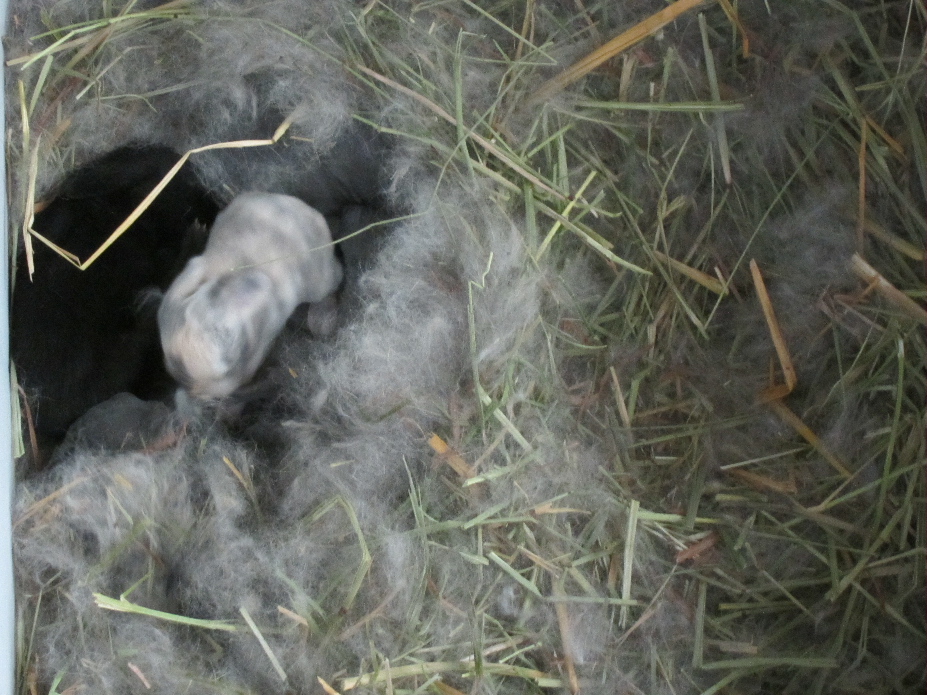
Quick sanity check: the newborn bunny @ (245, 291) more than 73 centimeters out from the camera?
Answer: no
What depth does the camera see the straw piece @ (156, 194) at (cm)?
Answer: It's about 49.1 centimeters away.
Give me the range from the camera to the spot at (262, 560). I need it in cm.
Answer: Around 47.3 centimeters.
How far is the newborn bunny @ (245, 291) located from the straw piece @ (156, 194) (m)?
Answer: That's roughly 0.059 meters.
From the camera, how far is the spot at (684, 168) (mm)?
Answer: 507 millimeters.
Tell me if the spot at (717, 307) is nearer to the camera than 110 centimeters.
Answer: yes
